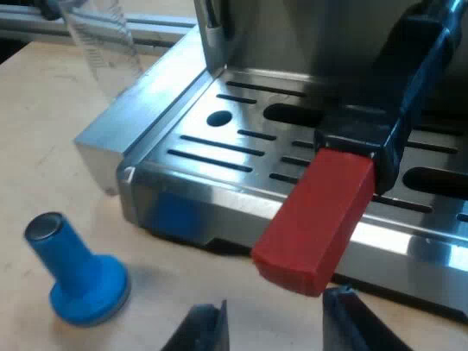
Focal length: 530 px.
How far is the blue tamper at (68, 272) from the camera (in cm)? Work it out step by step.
True span ≈ 7.4 cm
Opposite edges: (24, 236), (116, 311)
Span in pixels = sqrt((116 - 24)^2 + (311 - 236)^2) = 119 px
Distance from the camera = focal length * true span / span in pixels = 530 * 7.4 / 119 = 33.0 cm
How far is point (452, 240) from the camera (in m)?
0.26
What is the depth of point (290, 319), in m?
0.31
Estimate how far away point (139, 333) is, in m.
0.33
